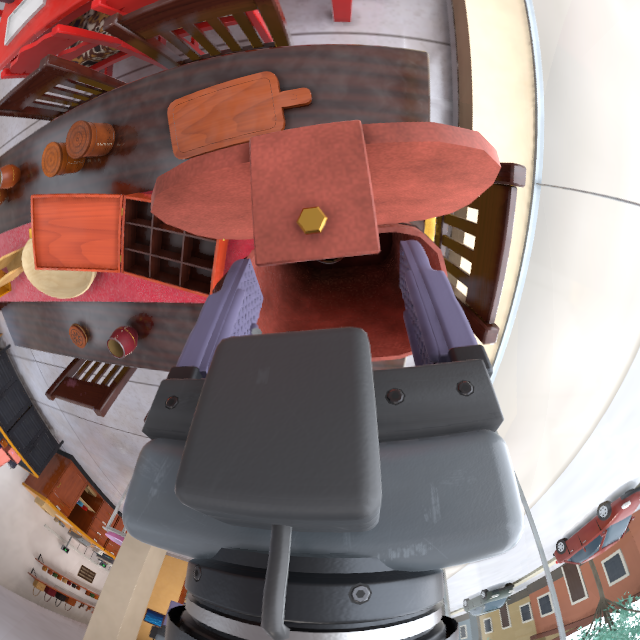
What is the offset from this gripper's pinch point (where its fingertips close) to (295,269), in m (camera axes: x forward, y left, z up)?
(0.427, 0.052, 0.074)

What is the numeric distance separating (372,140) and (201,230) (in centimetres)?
15.9

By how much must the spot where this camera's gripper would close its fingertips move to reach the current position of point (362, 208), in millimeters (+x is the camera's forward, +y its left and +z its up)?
(-46, -13, 17)

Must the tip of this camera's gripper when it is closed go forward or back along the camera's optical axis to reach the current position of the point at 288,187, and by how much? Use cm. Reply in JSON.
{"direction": "back", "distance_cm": 4.3}

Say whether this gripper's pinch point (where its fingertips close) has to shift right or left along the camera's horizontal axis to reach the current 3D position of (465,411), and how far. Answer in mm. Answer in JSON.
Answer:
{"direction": "right", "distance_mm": 30}

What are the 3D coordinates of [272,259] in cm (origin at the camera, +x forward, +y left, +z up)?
(11.5, 1.9, 2.4)

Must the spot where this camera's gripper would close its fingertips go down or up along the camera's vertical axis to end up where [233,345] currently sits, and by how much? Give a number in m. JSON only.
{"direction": "down", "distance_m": 0.031}

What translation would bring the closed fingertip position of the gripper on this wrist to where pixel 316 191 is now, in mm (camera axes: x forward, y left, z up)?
(-45, 5, 25)

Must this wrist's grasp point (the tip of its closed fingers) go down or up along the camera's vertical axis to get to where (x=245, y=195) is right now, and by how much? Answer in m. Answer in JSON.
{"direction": "up", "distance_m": 0.047}

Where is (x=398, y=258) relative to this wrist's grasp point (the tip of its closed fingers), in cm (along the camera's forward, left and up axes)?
(38.9, -14.6, 9.1)

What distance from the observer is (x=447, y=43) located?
2.841 ft

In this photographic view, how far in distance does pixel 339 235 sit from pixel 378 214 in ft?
0.444

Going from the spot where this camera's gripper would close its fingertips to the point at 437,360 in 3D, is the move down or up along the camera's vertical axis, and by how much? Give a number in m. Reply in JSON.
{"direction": "down", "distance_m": 0.039}

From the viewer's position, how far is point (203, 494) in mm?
36

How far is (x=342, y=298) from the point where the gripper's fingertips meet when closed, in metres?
0.343

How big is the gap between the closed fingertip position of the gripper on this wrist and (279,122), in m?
0.519

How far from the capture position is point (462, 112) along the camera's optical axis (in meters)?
0.953

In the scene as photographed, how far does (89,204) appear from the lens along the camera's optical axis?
1.718ft

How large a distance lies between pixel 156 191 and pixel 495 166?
0.187 m

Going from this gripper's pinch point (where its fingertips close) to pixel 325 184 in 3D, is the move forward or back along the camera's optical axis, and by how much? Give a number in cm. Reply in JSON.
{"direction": "back", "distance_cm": 4.5}
